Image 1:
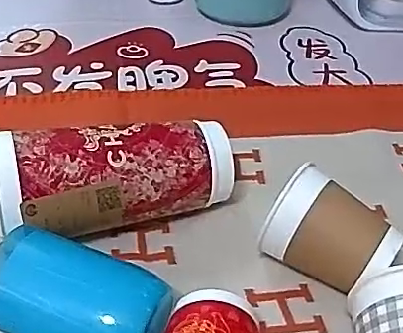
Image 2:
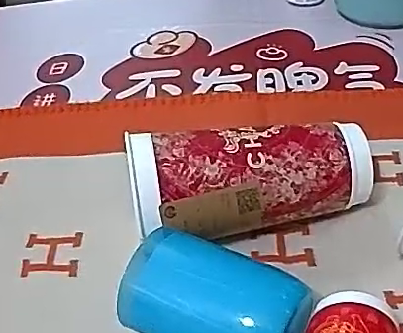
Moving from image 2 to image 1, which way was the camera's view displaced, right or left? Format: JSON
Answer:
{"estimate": "right"}
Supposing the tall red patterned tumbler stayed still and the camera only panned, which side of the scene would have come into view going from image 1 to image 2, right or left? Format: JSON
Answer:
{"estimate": "left"}
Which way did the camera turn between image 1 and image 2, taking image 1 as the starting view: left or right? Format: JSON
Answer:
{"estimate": "left"}
